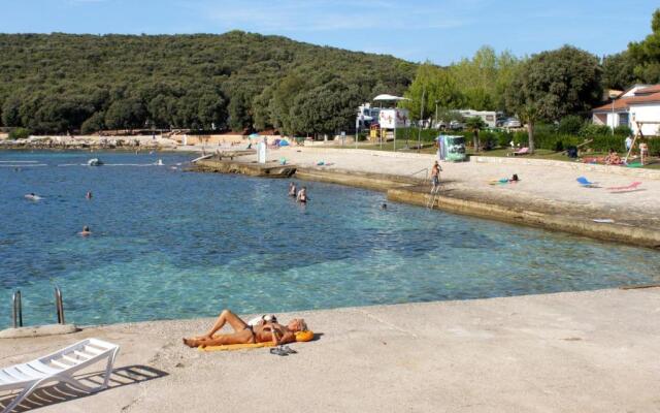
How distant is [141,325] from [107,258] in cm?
1340

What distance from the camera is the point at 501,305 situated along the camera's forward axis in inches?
536

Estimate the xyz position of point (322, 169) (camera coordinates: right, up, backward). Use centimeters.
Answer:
(-63, 300, -5675)

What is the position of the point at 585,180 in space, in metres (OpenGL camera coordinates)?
(12.70, 1.31, -34.44)

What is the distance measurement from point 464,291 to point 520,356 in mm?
8533

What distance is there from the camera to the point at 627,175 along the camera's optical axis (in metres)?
35.9

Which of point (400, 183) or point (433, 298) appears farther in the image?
point (400, 183)

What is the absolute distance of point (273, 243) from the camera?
27.5 metres

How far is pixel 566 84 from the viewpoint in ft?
192

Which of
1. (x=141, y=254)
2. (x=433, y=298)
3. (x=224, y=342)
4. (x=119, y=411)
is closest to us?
(x=119, y=411)

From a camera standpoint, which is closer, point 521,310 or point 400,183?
point 521,310

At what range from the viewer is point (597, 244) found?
25.1 m

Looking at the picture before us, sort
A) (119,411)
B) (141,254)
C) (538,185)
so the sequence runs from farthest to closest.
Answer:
(538,185) > (141,254) > (119,411)

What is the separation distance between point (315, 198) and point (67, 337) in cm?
3221

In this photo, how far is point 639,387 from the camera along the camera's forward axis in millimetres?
8906

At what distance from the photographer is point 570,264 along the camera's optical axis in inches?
870

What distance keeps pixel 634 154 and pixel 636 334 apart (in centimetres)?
3470

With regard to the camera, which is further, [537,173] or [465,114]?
[465,114]

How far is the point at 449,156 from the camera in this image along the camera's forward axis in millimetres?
49688

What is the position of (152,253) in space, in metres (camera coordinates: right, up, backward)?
(-6.53, -1.72, -25.41)

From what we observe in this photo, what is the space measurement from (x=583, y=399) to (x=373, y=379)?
264cm

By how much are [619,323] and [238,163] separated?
56150 mm

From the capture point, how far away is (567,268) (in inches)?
848
